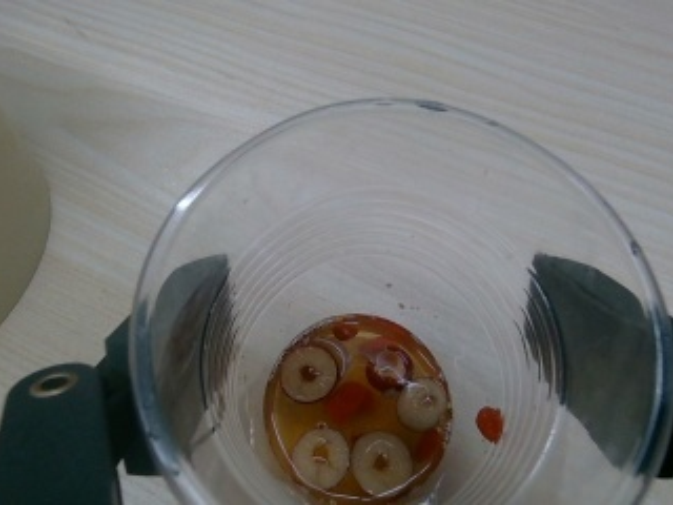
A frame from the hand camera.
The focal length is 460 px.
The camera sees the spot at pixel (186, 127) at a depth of 20.2cm.
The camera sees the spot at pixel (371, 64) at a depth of 22.5cm.
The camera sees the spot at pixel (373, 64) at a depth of 22.5cm.
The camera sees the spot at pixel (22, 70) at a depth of 21.9cm.
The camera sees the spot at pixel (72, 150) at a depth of 19.4cm.
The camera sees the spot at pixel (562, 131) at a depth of 20.5cm.
